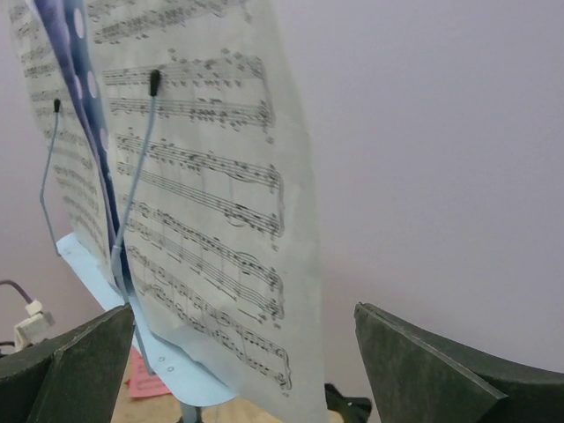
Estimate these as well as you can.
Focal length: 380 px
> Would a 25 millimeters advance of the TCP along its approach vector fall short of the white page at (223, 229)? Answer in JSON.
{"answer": true}
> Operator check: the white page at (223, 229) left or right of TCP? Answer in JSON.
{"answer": "left"}
